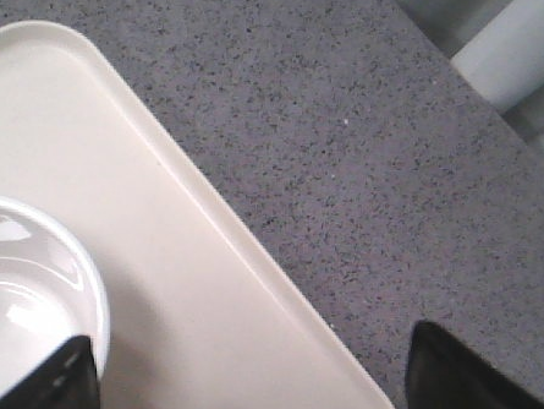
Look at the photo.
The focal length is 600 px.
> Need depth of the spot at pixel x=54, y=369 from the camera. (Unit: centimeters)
9.6 centimeters
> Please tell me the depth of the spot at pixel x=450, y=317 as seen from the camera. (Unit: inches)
13.6 inches
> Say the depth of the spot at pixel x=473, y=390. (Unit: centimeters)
8.9 centimeters
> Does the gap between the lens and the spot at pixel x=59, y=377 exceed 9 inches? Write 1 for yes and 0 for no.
0
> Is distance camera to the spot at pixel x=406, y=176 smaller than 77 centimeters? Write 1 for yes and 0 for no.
1
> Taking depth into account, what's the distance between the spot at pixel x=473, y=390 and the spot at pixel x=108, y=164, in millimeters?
256 millimeters
